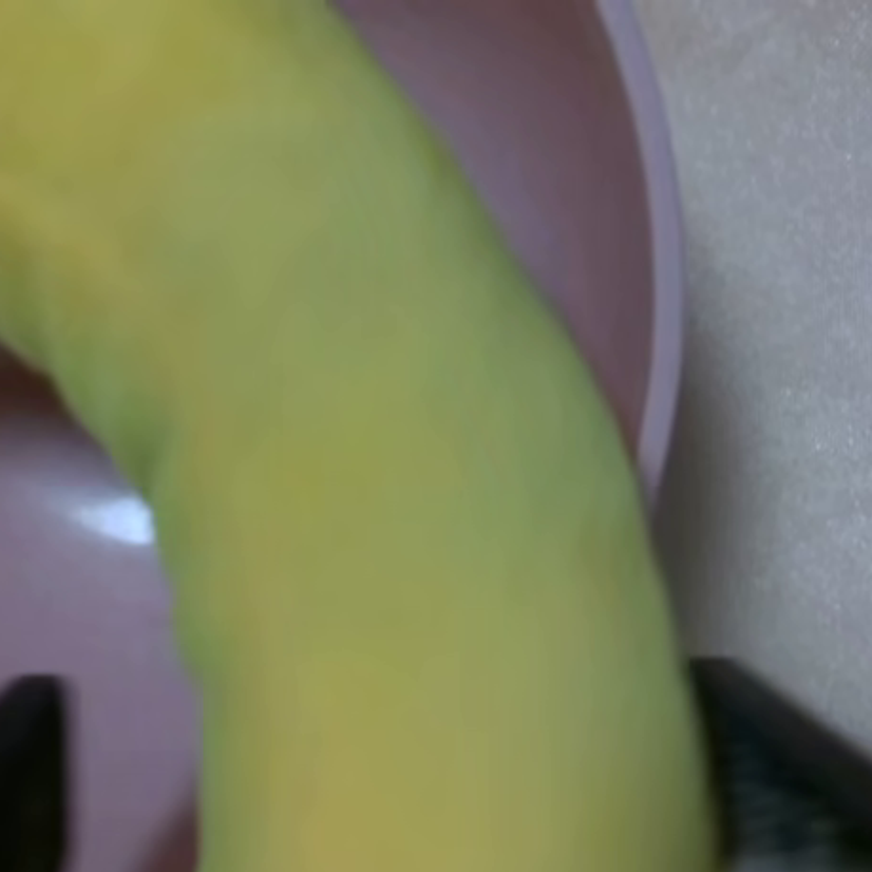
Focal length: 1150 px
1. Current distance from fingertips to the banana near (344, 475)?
1.4 inches
